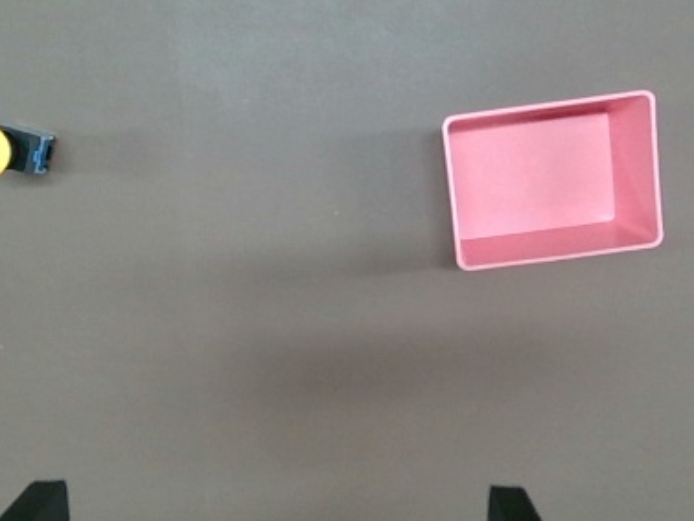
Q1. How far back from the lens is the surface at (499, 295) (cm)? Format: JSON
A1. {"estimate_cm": 57.8}

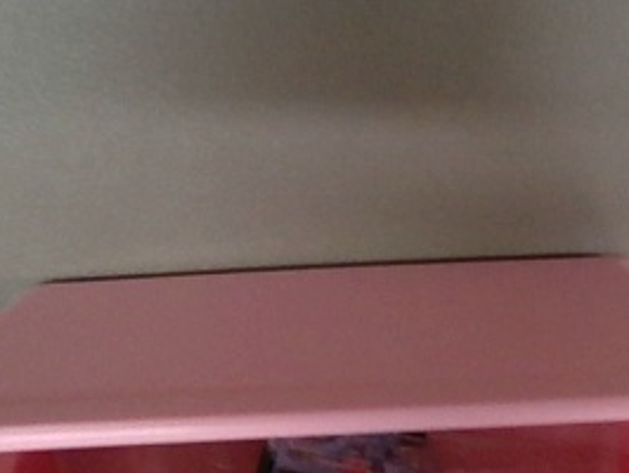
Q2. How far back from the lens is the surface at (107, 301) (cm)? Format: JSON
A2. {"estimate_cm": 17.7}

